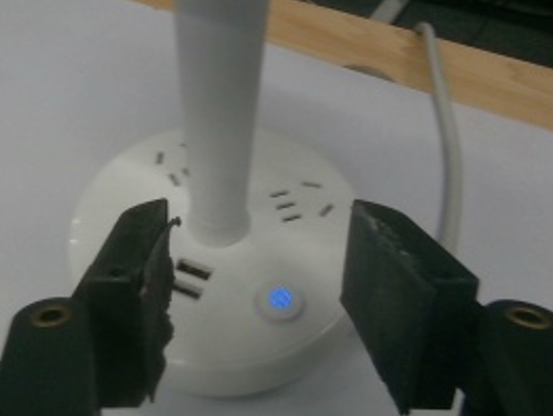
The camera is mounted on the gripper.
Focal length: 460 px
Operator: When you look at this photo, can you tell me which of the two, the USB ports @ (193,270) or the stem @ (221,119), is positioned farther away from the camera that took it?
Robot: USB ports
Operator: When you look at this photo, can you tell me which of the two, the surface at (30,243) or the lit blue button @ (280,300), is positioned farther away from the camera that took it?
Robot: surface at (30,243)
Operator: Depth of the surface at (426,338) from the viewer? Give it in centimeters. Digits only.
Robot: 7.6
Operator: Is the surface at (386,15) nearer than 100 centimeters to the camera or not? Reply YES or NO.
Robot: NO.
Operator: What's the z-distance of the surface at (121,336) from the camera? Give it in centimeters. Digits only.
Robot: 7.2
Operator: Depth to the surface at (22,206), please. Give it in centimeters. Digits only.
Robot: 20.7
